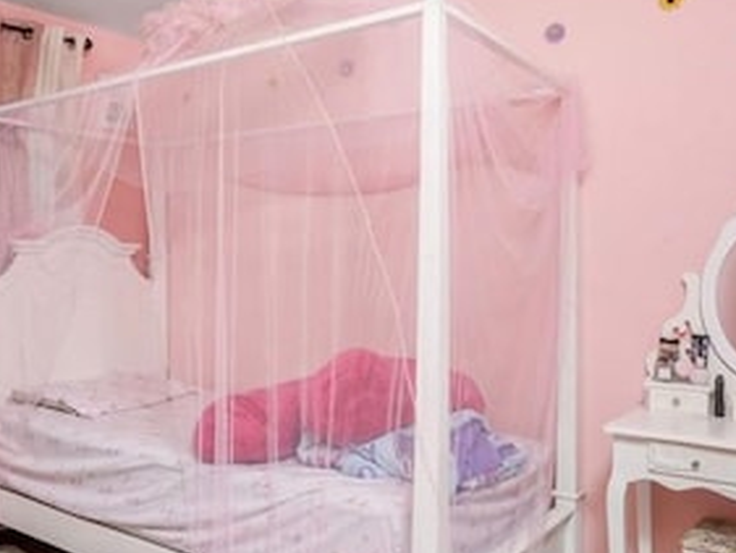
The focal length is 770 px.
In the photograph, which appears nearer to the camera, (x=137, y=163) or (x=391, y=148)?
(x=391, y=148)

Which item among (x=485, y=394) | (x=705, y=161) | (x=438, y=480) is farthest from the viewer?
(x=705, y=161)

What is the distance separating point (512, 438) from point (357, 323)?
73 cm

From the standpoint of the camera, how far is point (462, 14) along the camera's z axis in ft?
6.82

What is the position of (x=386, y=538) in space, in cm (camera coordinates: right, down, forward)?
(4, 69, 209)

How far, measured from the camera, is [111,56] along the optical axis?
4068mm

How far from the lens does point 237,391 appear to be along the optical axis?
2.16 metres

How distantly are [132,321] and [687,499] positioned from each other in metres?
2.17

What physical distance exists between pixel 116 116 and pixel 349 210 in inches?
46.7

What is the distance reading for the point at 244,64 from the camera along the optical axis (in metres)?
2.21

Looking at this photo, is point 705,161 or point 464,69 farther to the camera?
point 705,161

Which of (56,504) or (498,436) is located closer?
(498,436)

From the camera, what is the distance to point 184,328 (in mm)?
2376

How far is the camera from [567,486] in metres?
2.95

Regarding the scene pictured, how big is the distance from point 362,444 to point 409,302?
440 mm

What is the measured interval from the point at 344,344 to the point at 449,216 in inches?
17.6

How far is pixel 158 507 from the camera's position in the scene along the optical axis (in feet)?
8.50

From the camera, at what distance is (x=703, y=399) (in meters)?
2.76

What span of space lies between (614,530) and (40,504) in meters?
2.15

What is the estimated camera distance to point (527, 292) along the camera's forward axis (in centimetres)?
259

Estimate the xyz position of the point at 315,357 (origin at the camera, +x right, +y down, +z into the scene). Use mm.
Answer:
(-154, 222, 2131)

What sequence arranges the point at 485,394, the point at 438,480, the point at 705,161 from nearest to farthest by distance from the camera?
the point at 438,480
the point at 485,394
the point at 705,161

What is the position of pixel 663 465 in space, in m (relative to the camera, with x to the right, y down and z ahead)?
(0.87, 0.56, 2.47)
